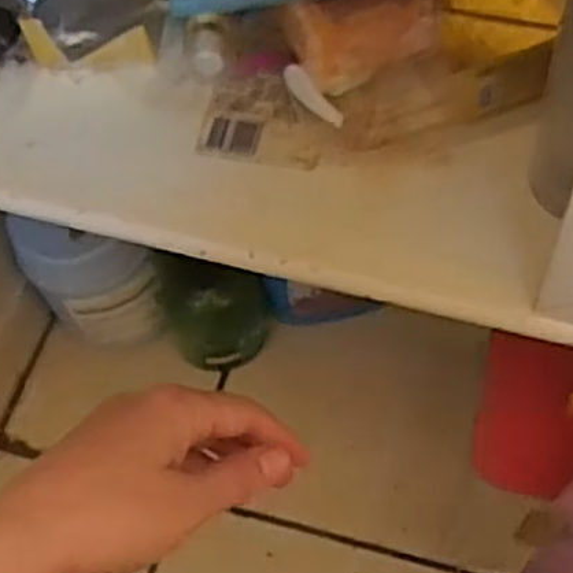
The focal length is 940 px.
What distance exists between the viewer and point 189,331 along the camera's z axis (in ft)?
2.672

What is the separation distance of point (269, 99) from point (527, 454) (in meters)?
0.267

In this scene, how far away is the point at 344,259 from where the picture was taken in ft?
1.600

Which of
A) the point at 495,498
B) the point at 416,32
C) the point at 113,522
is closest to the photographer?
the point at 113,522

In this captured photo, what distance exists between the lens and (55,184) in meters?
0.513

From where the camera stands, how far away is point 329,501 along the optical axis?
2.642 feet

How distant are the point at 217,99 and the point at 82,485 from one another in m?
0.272

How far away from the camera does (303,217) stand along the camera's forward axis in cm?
50.1

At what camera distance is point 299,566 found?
0.762m

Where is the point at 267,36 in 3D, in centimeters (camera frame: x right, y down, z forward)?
(-1.1, -14.8, 55.6)

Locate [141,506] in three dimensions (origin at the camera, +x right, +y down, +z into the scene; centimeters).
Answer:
(-5.1, 7.9, 34.0)

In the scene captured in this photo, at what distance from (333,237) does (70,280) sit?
332 mm

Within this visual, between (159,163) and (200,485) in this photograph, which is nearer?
(200,485)

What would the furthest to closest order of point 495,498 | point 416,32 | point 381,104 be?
point 495,498, point 381,104, point 416,32

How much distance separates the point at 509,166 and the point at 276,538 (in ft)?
1.346

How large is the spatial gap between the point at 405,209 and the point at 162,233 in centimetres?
12.9

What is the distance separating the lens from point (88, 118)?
534 millimetres

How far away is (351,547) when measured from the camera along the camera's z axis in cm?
76.5

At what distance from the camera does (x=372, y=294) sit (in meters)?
0.483

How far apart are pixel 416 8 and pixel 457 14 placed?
0.041m

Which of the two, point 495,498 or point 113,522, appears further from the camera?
point 495,498

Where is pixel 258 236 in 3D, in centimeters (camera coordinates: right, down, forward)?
(-1.5, -2.6, 49.9)
